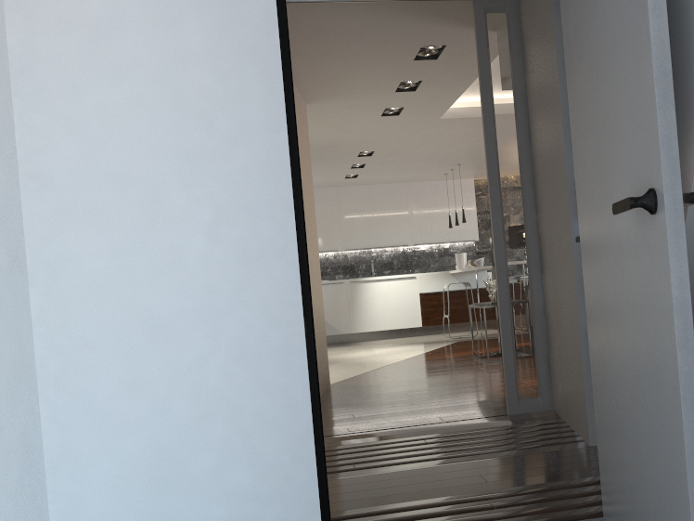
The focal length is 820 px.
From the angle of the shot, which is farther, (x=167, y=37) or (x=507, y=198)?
(x=507, y=198)

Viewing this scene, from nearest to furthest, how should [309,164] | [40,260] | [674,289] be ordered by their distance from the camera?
[674,289] → [40,260] → [309,164]

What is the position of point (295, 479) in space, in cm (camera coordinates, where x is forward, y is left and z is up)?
(248, 15, -66)

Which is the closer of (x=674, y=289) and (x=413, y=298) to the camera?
(x=674, y=289)

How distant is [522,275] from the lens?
190 inches

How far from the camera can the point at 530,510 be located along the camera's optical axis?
9.13ft

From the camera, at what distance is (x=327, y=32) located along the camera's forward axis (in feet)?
17.7

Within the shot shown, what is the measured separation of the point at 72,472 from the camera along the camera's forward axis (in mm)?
2425

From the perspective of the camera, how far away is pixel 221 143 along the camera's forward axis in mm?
2504

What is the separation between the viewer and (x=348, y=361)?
948cm

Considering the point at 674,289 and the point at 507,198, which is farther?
the point at 507,198

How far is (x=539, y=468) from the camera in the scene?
133 inches

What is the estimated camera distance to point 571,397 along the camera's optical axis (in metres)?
4.12

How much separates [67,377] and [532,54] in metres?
3.15

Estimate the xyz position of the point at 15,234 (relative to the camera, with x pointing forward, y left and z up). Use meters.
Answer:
(2.36, 0.91, 0.07)

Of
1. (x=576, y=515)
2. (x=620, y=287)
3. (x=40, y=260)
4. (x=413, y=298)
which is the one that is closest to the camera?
(x=620, y=287)

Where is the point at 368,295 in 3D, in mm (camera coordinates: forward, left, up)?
(12866, -350, -556)

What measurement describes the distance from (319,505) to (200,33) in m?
1.46

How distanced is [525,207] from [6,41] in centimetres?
314

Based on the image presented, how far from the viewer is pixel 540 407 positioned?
4.79 metres

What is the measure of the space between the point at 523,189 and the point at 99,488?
10.5 ft

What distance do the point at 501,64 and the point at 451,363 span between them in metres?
3.97

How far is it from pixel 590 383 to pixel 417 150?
22.5 feet
